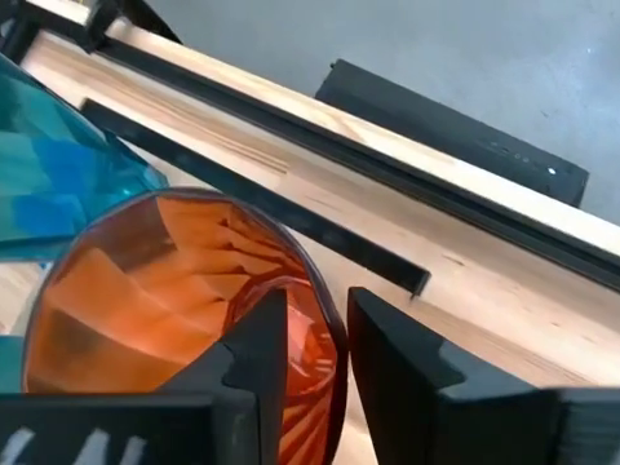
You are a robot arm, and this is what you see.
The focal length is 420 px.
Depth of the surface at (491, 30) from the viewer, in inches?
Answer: 48.0 in
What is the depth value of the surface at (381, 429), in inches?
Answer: 3.2 in
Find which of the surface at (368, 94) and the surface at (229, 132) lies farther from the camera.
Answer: The surface at (368, 94)
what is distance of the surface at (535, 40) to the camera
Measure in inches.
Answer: 46.8 in
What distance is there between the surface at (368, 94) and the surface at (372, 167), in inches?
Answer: 16.5 in
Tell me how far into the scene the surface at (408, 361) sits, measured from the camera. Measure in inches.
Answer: 2.7 in
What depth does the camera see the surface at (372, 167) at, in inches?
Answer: 13.8 in
